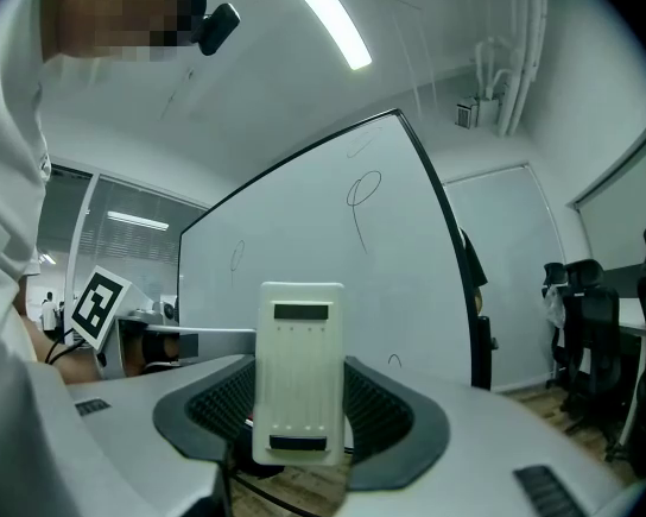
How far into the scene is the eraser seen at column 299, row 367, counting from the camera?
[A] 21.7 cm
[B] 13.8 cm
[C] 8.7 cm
[C] 8.7 cm
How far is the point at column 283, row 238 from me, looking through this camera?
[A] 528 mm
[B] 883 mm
[A] 528 mm
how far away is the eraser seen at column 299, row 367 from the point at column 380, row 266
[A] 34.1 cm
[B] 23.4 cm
[A] 34.1 cm
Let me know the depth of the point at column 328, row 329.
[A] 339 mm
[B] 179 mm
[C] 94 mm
[C] 94 mm
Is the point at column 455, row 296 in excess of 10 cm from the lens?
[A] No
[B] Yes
[B] Yes
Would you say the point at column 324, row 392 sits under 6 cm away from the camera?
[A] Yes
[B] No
[B] No
